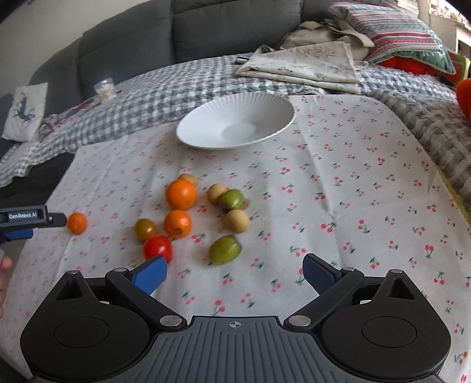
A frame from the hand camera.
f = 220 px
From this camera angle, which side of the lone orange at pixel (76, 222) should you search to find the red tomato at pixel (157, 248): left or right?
right
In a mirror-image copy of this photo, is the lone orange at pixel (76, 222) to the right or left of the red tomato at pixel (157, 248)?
right
